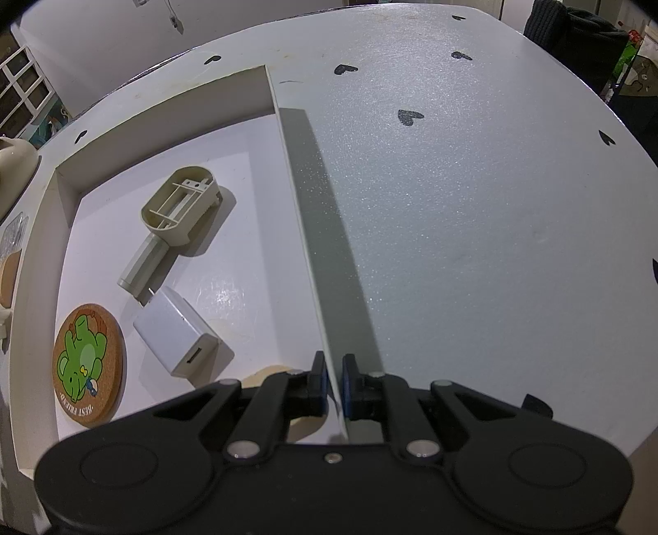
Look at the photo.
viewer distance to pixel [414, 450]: 5.4 cm
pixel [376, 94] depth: 25.4 cm
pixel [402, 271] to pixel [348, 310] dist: 4.1 cm
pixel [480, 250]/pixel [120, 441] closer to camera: Pixel [120, 441]
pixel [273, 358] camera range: 17.0 cm
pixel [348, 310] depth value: 17.8 cm
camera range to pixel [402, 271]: 18.4 cm
